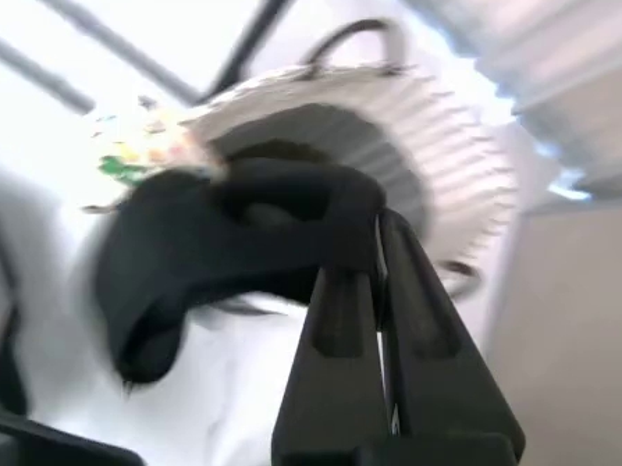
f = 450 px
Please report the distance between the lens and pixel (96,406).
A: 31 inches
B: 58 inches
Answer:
A
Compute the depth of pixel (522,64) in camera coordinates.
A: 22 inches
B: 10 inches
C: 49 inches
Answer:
C
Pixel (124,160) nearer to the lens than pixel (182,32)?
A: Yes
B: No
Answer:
A
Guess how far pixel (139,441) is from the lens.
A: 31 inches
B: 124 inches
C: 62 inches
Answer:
A
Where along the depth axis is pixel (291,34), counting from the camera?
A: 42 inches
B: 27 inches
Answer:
A
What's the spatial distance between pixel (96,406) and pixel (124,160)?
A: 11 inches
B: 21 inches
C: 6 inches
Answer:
B
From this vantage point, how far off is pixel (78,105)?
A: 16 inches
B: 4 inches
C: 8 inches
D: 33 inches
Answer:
D
